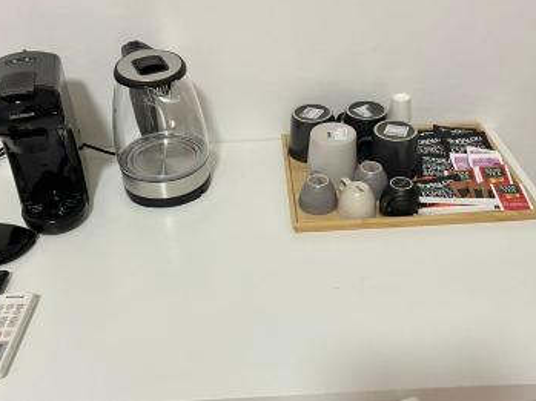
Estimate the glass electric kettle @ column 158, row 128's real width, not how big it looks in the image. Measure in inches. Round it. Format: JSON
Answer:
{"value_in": 6}
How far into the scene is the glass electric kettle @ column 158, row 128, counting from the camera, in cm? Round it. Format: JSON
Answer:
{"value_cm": 134}
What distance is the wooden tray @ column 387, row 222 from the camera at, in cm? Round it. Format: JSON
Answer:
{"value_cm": 118}
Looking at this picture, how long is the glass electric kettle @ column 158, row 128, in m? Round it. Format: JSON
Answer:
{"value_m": 0.26}
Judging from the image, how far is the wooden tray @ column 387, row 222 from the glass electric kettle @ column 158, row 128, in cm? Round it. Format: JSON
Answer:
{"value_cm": 41}
